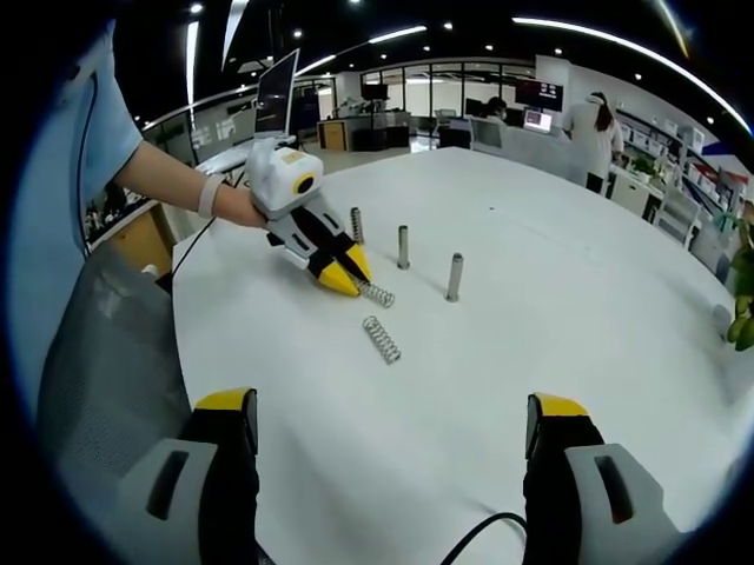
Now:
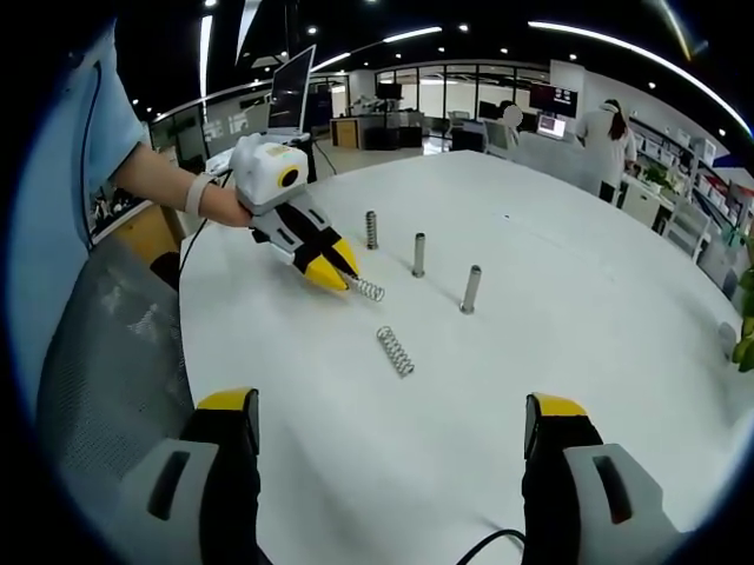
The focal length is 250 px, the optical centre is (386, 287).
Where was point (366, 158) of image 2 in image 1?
[354, 158]
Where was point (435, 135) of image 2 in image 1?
[422, 134]
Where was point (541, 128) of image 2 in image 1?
[527, 123]
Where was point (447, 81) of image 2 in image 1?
[432, 80]
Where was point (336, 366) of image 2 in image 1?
[326, 358]
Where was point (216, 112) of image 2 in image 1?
[203, 119]
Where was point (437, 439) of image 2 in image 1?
[427, 425]
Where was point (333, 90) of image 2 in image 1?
[320, 92]
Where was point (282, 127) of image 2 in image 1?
[268, 131]
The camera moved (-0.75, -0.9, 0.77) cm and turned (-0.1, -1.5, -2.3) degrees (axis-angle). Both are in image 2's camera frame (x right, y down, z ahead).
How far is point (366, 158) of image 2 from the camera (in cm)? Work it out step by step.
Same point in image 1: (354, 158)
Lens distortion: too large to triangulate
Depth by eye ≈ 379.4 cm
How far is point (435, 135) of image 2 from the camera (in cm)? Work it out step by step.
Same point in image 1: (422, 134)
Lens distortion: too large to triangulate
Depth by eye ≈ 464.2 cm
